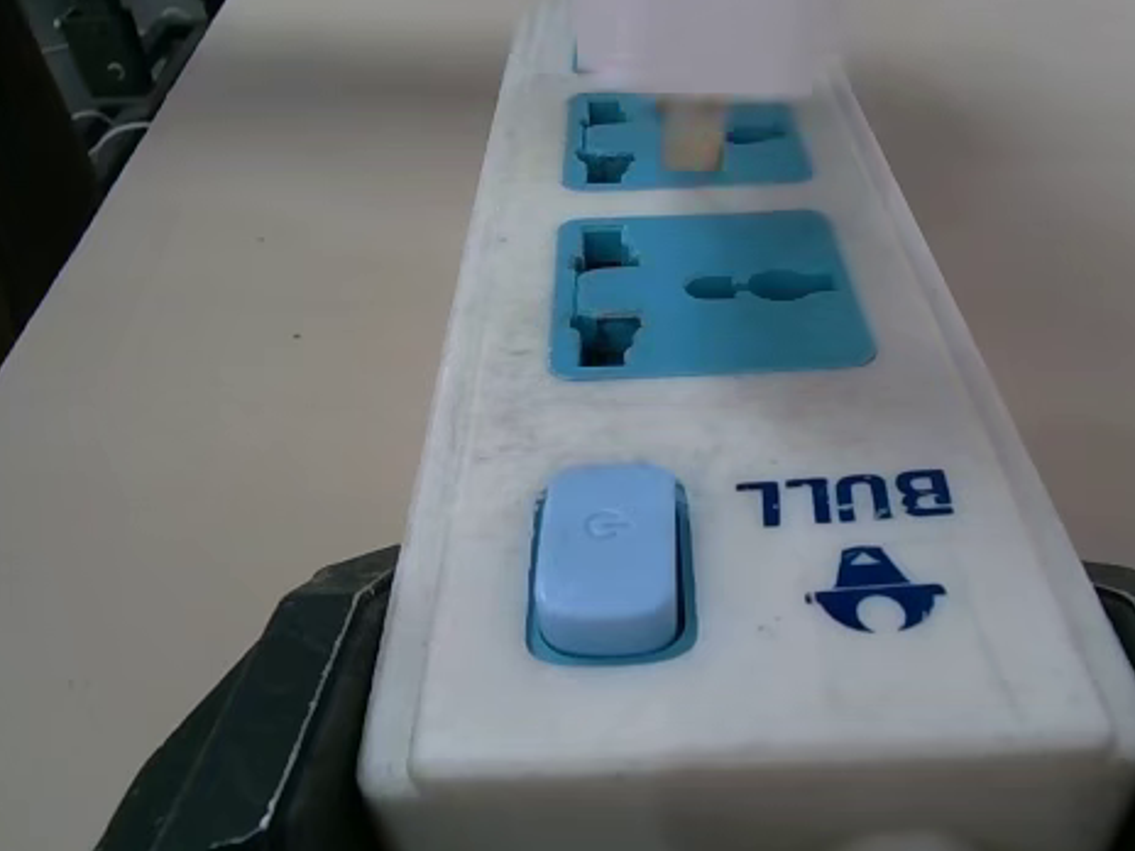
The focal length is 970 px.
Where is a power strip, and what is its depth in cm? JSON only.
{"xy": [749, 656], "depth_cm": 7.0}
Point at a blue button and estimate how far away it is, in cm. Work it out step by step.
Position in the image: (602, 588)
Edge pixels: (536, 561), (676, 561)
Apparent size = 676 - 536 = 140 px
Physical size ≈ 1.0 cm
Distance = focal length · physical size / apparent size = 970 · 1.0 / 140 = 6.9 cm
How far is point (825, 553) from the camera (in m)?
0.075
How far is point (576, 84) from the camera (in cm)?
15.0
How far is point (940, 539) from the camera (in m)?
0.076
